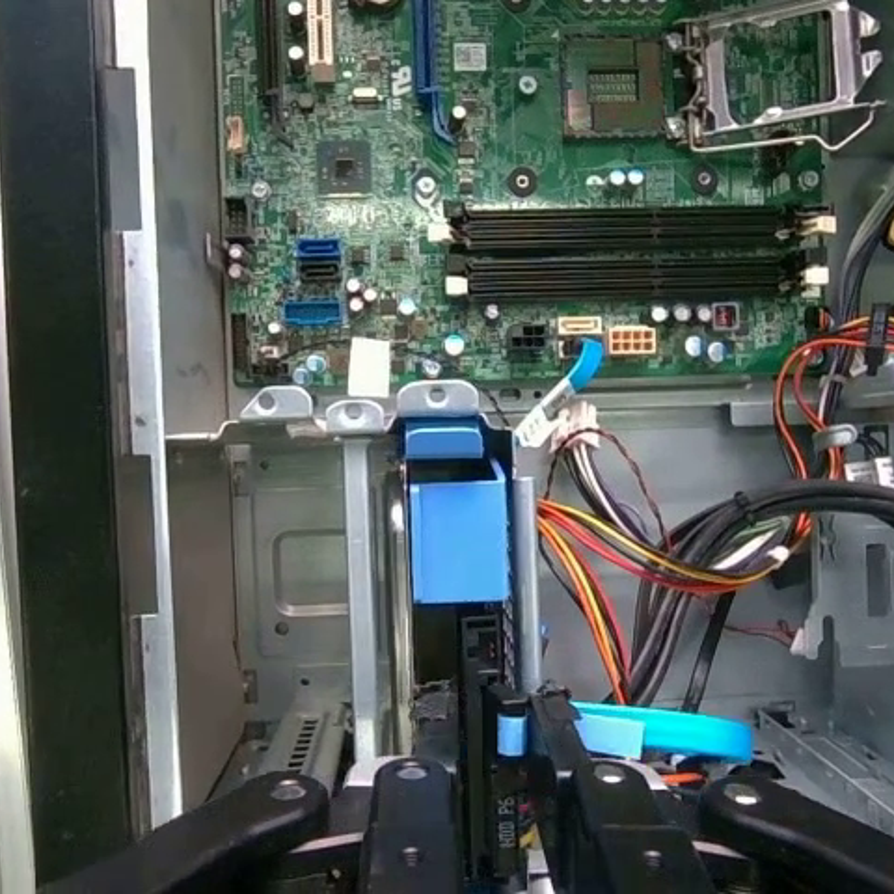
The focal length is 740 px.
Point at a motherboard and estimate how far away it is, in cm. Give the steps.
Pixel: (464, 181)
Opposite edges: (224, 193), (822, 193)
Span in the image = 822 - 224 = 598 px
Actual span ≈ 24.9 cm
Distance = focal length × actual span / span in the image = 740 × 24.9 / 598 = 30.8 cm
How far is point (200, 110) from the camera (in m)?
0.273
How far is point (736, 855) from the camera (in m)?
0.100
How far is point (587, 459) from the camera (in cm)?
29.7
